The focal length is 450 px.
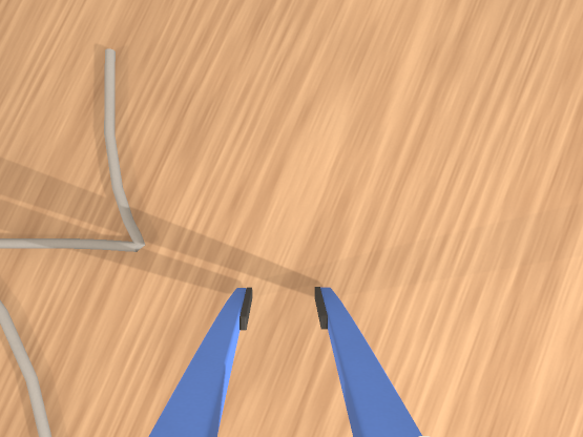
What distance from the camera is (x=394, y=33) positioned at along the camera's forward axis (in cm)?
17.4

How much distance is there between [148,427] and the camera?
0.155 meters

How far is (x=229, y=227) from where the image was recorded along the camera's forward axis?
16.5 cm

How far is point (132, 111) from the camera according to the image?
0.565 feet

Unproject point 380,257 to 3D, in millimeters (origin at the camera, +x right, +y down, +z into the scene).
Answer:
(32, 14, 162)

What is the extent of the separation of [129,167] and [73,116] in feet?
0.102

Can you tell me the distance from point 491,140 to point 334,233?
67 millimetres

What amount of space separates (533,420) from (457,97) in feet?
0.382

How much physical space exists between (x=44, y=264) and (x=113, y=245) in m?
0.028

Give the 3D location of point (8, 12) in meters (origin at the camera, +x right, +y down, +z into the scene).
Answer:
(-0.113, -0.083, 0.180)

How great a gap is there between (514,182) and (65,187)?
0.166 m

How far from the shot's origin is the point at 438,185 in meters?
0.165

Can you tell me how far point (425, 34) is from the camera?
0.570ft

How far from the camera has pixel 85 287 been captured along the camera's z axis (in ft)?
0.535

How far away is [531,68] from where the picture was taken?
17.0 cm

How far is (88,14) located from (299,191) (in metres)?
0.111

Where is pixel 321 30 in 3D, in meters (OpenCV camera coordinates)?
(0.012, -0.072, 0.175)

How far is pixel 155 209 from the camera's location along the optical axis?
0.166 meters
